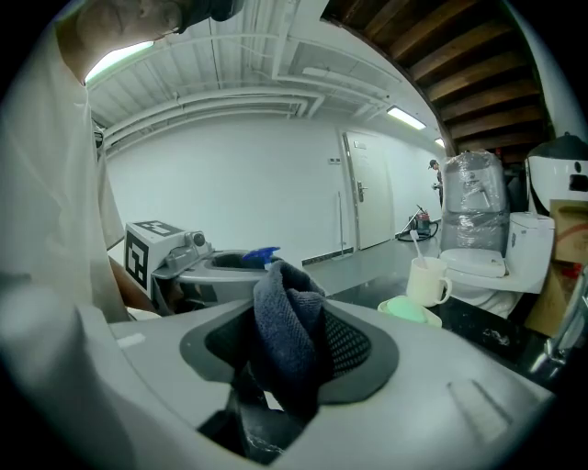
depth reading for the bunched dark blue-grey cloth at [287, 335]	6cm
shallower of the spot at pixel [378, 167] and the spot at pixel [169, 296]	the spot at pixel [169, 296]
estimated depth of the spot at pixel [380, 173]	215cm
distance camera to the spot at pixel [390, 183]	223cm
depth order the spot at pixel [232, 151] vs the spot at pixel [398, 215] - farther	the spot at pixel [398, 215]
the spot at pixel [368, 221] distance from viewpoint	217cm
